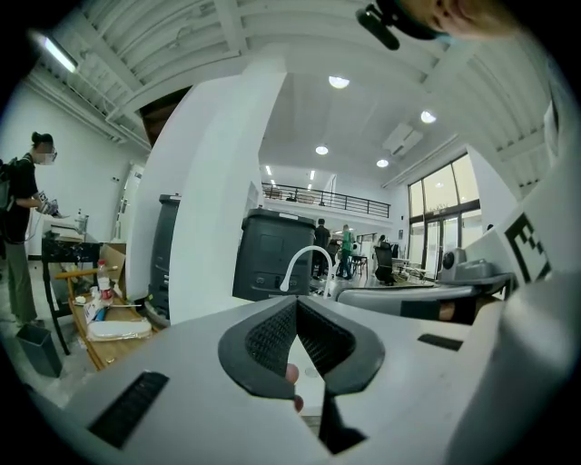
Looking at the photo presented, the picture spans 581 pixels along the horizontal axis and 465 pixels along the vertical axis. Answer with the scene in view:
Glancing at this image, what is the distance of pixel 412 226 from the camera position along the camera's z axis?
4.94 m

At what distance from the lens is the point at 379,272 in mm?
2423

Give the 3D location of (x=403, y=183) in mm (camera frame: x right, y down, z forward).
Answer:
(5307, -2255, 5353)

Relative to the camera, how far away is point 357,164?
5.61m

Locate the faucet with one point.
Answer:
[287, 276]

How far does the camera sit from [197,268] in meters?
0.44

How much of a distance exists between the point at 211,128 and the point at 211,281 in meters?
0.68

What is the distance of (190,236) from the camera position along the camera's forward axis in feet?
1.49

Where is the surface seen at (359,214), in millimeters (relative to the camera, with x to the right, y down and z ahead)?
(3111, -742, 5987)

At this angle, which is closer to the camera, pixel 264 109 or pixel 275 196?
pixel 264 109

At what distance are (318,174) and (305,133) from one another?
2.01 meters

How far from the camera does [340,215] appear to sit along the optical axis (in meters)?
6.04

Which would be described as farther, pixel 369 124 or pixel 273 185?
pixel 273 185

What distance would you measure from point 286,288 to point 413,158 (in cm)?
685.2

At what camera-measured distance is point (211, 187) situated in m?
0.47

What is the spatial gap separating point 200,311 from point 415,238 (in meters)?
6.98

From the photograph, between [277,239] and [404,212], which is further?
[404,212]

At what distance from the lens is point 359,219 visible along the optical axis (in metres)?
5.99
